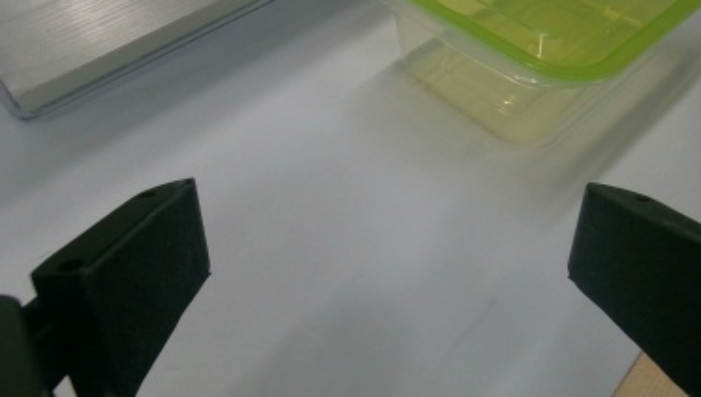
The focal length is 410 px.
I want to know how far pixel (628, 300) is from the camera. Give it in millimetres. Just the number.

77

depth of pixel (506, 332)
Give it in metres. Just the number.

0.137

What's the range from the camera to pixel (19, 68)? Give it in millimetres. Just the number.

200

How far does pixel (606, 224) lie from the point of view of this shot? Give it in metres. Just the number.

0.082

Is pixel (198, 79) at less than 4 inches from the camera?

No

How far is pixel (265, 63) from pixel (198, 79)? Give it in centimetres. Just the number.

3.6

